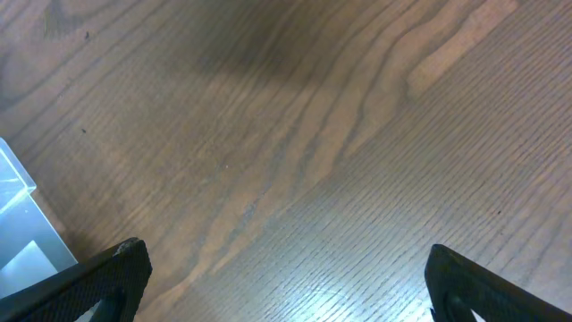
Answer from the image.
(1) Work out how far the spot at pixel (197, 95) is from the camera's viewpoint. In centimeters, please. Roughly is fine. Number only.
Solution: 25
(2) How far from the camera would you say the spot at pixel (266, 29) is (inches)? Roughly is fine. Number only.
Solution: 9
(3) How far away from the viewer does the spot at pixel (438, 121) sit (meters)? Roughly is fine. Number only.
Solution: 0.22
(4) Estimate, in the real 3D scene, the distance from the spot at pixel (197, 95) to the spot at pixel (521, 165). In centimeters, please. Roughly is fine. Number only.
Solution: 26
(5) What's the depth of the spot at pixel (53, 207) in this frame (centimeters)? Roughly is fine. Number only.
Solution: 27
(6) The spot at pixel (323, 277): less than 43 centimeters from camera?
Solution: yes
